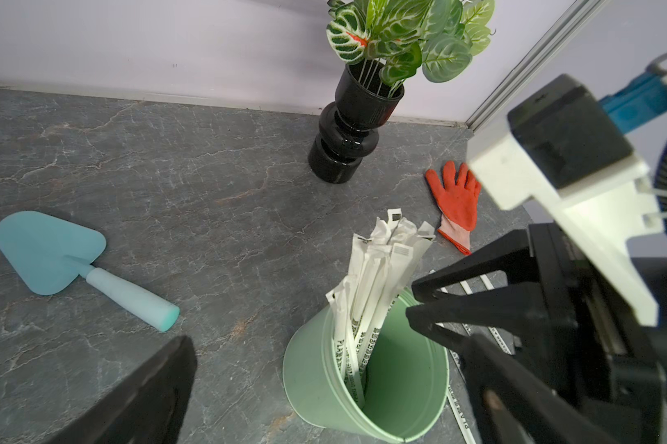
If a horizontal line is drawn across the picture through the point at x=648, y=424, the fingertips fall above it.
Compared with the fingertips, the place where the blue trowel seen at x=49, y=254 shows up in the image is higher.
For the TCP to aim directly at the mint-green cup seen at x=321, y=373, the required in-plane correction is 0.0 inches left and 4.6 inches down.
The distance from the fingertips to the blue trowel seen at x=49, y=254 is 14.0 inches.
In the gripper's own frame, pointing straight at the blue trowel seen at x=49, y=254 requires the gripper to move down.
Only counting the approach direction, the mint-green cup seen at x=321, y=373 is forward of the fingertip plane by 2.6 inches.
